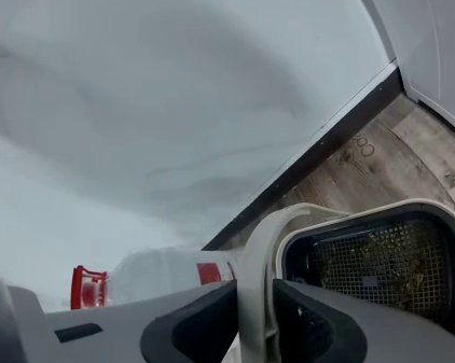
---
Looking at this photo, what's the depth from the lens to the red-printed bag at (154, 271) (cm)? 31.7
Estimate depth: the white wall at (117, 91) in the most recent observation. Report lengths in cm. 22.8
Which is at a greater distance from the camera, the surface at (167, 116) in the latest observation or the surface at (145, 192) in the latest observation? surface at (145, 192) in the latest observation
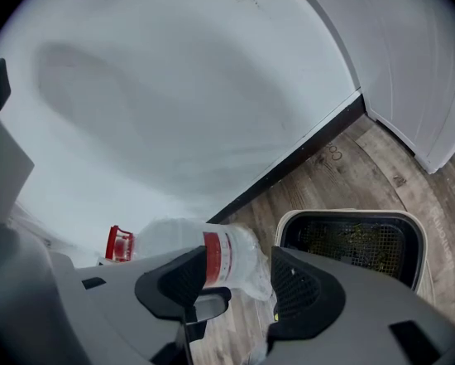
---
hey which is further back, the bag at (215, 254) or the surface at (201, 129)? bag at (215, 254)
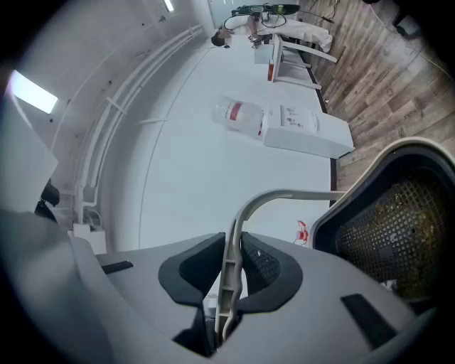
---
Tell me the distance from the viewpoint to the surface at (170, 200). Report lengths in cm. 100.5
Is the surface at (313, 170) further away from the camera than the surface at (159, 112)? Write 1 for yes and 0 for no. 0
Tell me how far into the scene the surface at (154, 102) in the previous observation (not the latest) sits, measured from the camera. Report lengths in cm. 23.0
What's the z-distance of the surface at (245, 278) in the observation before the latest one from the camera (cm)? 40.7
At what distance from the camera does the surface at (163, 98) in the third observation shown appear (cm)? 130.4
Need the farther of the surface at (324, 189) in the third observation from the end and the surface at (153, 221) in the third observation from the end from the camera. surface at (153, 221) in the third observation from the end
